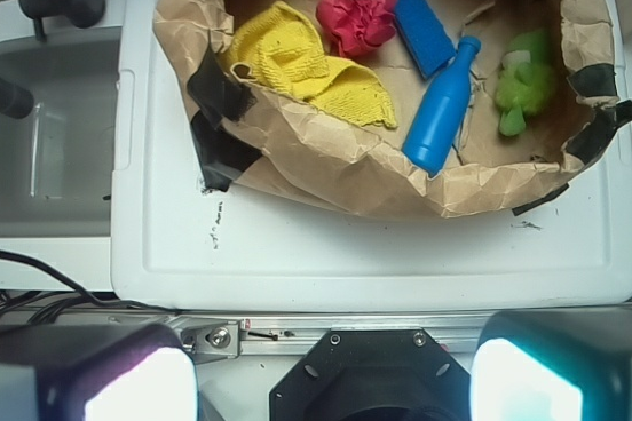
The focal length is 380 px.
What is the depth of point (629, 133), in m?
0.277
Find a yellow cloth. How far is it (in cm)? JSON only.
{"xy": [279, 44], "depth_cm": 26.5}
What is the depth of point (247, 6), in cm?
29.9
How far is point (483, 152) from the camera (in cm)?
28.6
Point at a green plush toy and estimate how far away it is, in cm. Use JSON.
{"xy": [527, 84], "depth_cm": 25.9}
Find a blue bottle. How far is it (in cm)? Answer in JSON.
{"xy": [445, 101], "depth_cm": 26.5}
